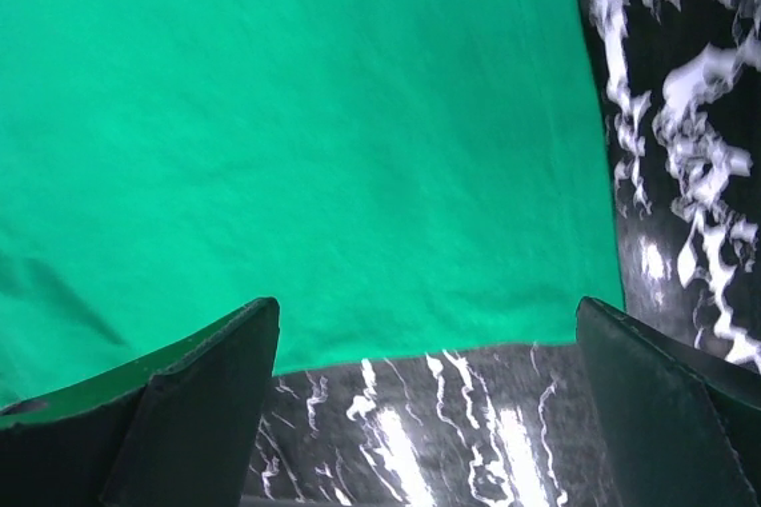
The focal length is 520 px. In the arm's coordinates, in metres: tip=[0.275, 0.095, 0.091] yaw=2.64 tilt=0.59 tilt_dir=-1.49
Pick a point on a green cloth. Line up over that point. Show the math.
Green cloth: pixel (333, 116)
Going straight down, the gripper lands at: (494, 221)
Error right in the picture ≈ -0.069 m
Error up in the picture ≈ 0.041 m
Picture right, in the arm's axes = (cos(yaw), sin(yaw)) = (cos(2.64), sin(2.64)) = (-0.877, 0.481)
Picture up, in the arm's axes = (-sin(yaw), cos(yaw)) = (-0.481, -0.877)
Move = error right · picture right + error up · picture up = -0.069 · (-0.877, 0.481) + 0.041 · (-0.481, -0.877) = (0.041, -0.069) m
New position = tip + move = (0.275, 0.095) + (0.041, -0.069) = (0.316, 0.026) m
Length of the move = √(0.041² + (-0.069)²) = 0.080 m
Lined up to begin with (within 0.02 m)? 0.080 ≥ 0.02, so no
